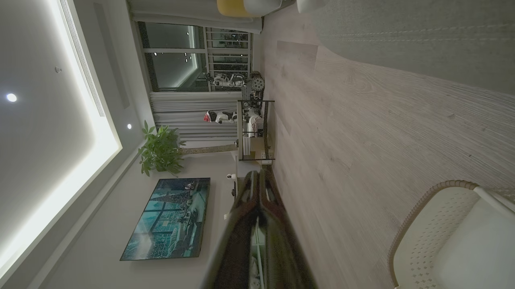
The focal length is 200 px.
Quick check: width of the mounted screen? Looks like 75 centimetres.
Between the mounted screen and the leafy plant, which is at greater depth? Farther: the leafy plant
